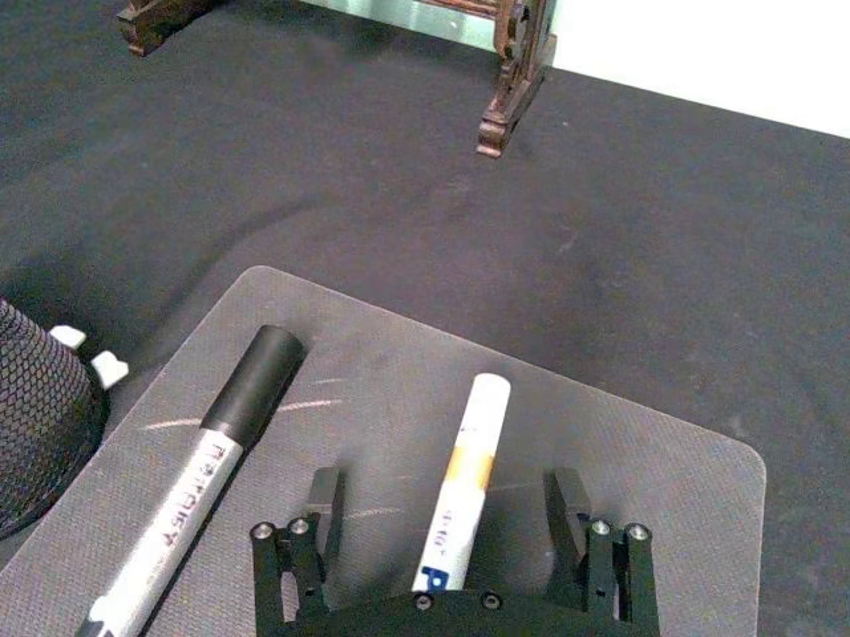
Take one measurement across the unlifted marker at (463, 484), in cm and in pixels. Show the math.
True span ~ 1.5 cm
Opposite edges: (444, 479), (486, 491)
Span in the image = sqrt((486 - 444)**2 + (491 - 479)**2) = 44 px
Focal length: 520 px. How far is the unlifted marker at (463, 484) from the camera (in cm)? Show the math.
Distance = focal length * true span / span in the image = 520 * 1.5 / 44 = 17.7 cm
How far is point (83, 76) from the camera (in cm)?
33.5
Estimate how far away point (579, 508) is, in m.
0.147
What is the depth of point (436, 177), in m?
0.279
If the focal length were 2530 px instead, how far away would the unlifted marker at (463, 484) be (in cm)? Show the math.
Distance = focal length * true span / span in the image = 2530 * 1.5 / 44 = 86.2 cm
